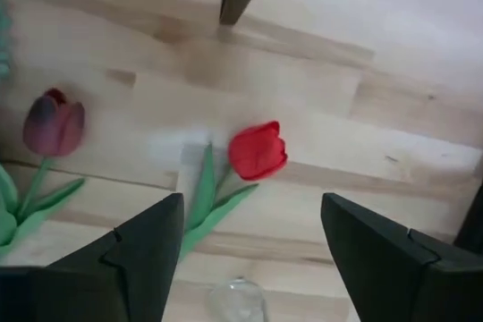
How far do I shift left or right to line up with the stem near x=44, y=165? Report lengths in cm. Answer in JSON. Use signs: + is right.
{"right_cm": -15.8}
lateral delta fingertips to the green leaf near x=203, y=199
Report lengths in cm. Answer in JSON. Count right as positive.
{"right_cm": -3.6}
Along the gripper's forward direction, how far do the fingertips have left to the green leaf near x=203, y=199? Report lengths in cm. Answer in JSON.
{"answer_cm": 12.4}
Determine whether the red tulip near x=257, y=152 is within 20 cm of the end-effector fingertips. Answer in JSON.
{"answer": true}
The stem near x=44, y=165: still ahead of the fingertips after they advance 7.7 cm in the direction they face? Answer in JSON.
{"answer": true}
